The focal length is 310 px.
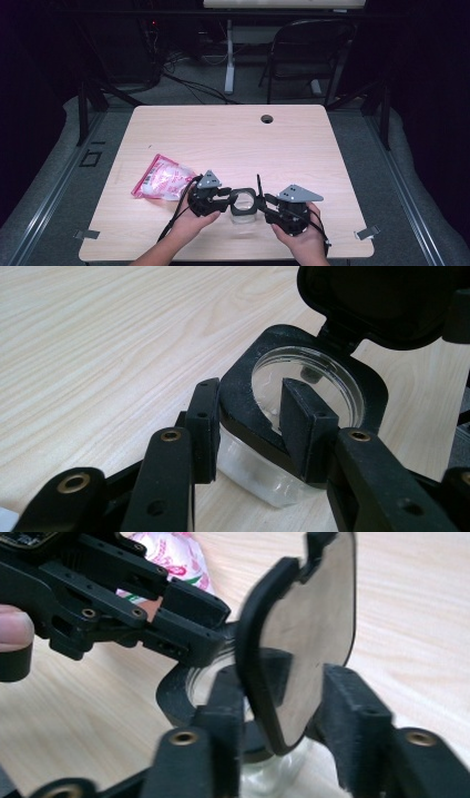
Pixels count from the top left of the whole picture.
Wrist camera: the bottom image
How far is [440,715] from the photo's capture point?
21.6cm

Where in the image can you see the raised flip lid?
(297, 632)

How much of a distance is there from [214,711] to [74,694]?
258 millimetres

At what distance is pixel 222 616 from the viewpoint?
0.191m

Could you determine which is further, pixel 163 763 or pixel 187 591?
pixel 187 591

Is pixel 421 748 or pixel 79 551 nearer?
pixel 421 748

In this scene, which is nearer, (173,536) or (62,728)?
(62,728)

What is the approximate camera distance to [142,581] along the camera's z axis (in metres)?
0.192

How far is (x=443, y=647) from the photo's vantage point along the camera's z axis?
0.256 metres

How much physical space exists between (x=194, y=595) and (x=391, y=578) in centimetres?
24.5

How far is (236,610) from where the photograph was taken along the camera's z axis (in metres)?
0.331

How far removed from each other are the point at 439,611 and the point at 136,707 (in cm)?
29.3

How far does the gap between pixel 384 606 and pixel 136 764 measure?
0.266 meters

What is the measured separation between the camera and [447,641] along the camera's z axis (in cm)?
25.9

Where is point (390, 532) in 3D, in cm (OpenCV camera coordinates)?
(20.1, -17.0, 38.6)

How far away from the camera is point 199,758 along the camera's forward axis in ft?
0.205

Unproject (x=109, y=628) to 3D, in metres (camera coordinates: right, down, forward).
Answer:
(-0.058, -0.017, 0.149)

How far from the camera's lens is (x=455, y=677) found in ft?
0.770
